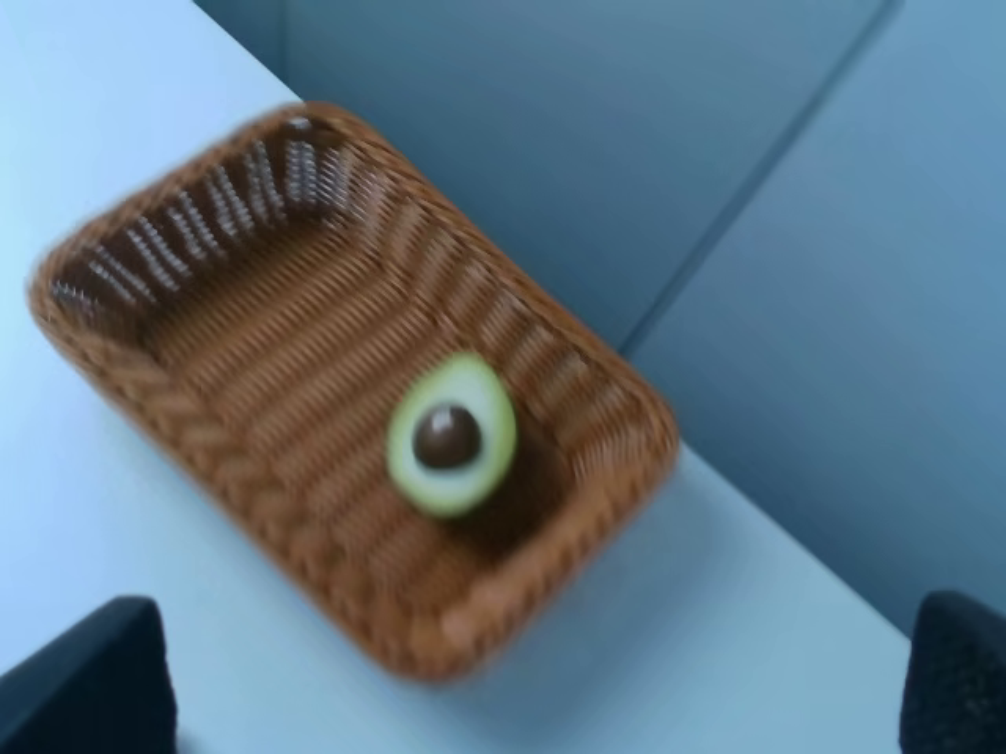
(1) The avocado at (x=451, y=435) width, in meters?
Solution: 0.073 m
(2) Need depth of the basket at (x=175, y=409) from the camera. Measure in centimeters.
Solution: 45.2 cm
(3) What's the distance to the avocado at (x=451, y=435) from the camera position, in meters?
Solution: 0.458 m
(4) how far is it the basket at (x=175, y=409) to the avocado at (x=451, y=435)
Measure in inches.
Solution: 5.2 in
